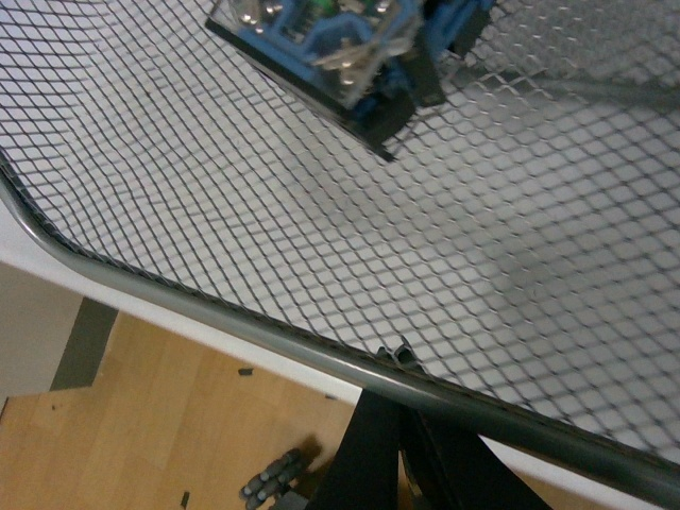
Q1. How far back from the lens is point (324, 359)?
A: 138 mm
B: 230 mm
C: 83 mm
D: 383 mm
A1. C

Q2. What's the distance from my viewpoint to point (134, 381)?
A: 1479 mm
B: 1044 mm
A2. B

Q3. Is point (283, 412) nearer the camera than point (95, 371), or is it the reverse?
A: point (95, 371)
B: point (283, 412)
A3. B

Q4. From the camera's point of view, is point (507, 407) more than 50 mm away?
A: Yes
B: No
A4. A

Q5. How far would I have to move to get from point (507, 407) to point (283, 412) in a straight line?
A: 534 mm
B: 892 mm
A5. B

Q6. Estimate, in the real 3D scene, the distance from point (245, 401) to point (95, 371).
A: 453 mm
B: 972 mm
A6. A

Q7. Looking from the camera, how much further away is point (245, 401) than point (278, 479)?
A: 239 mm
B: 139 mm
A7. B

